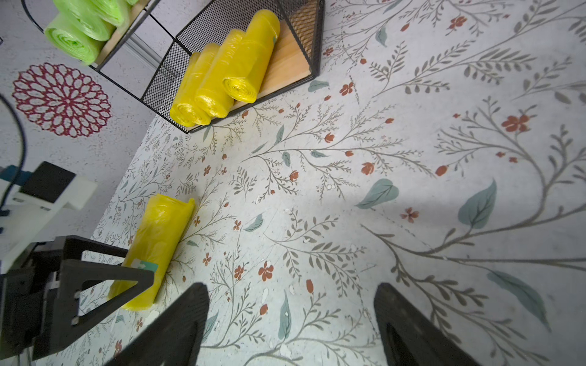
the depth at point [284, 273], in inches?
About 7.3 in.
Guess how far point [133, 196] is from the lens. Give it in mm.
About 461 mm.
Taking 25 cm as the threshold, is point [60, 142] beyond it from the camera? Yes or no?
Yes.
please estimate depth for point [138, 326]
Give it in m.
About 0.269 m.
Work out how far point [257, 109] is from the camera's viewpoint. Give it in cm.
About 32.0 cm.
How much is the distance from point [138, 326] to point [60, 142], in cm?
About 53.8 cm.
